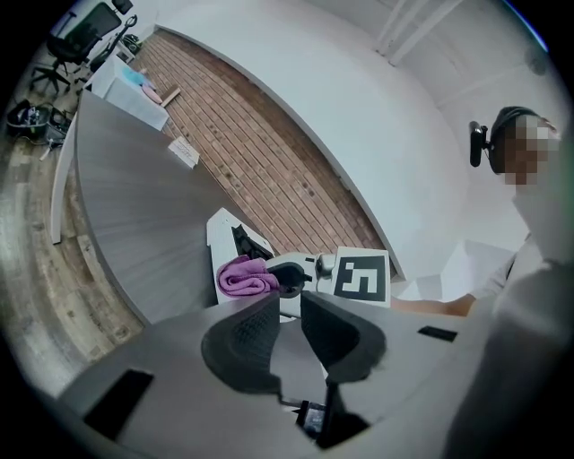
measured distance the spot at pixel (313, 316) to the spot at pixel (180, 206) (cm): 44.6
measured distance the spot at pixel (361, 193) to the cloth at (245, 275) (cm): 85.5
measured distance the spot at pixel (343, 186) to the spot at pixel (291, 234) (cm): 50.4
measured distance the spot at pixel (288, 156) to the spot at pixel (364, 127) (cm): 56.6
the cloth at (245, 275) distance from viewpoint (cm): 17.1
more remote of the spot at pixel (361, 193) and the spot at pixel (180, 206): spot at pixel (361, 193)
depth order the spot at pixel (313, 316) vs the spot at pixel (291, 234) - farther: spot at pixel (291, 234)
